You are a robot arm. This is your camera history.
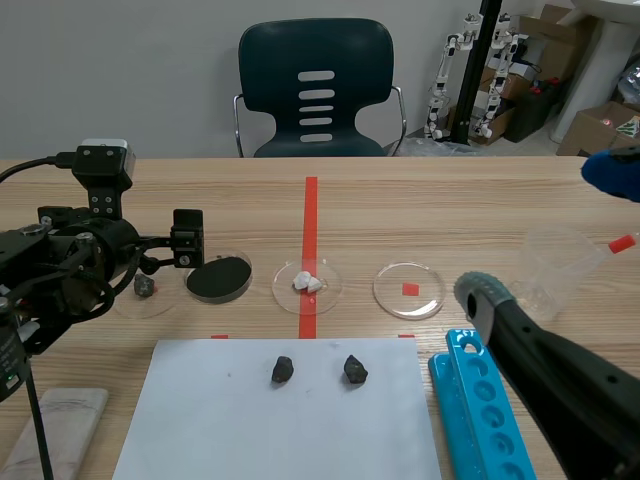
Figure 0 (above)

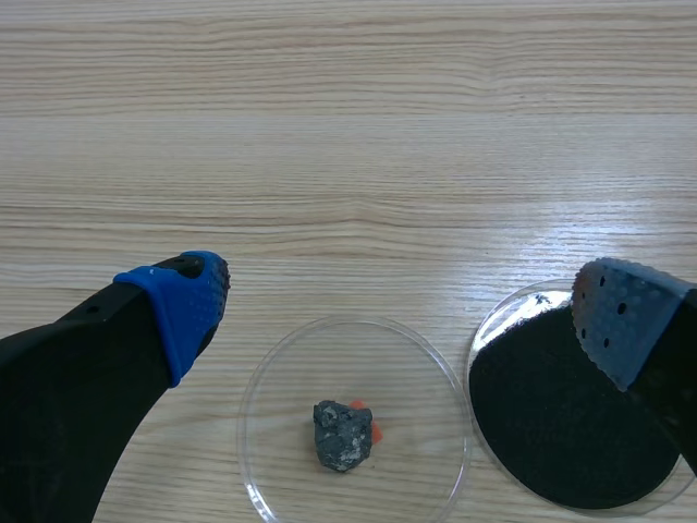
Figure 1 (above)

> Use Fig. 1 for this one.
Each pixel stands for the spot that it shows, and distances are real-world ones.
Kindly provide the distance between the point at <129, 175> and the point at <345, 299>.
They're about 0.144 metres apart.
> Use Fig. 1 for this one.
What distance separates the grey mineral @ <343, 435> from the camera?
It's 0.158 metres away.
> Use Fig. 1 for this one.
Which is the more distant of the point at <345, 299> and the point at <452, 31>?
The point at <452, 31>.
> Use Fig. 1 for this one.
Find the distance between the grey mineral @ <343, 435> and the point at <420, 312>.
Just about 0.068 metres.
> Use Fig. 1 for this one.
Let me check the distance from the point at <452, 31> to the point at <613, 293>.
About 0.229 metres, straight-line.
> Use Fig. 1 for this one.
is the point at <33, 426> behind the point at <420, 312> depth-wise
nope
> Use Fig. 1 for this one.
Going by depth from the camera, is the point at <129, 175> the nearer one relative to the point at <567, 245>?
nope
